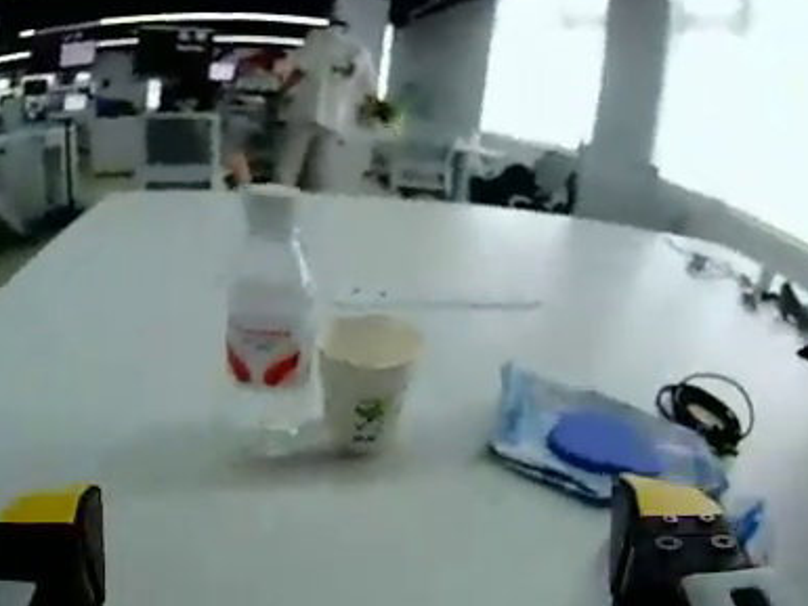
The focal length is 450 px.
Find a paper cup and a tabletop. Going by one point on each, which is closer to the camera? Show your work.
Paper cup: at (368, 380), depth ≈ 27.2 cm
Tabletop: at (91, 393), depth ≈ 32.3 cm
Compare the depths: 27.2 < 32.3
Answer: paper cup
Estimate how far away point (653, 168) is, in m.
1.40
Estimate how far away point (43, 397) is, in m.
0.30
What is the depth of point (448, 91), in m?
4.92
